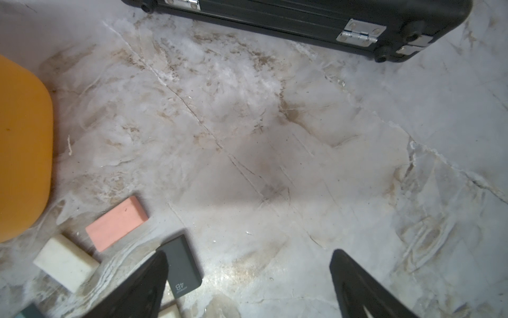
To aim the arm at the dark eraser at pixel x=184, y=276, jog it 59 mm left and 69 mm down.
Seen from the wrist camera, the white eraser at pixel x=62, y=260 sits off the gripper axis vertically, at 53 mm down.
The camera is separated from the pink eraser at pixel x=126, y=216 by 158 mm.
To line the gripper up with the white eraser at pixel x=62, y=260, it needs to move 161 mm left.
Aligning the TCP with the pink eraser at pixel x=126, y=216 requires a shift to the left.
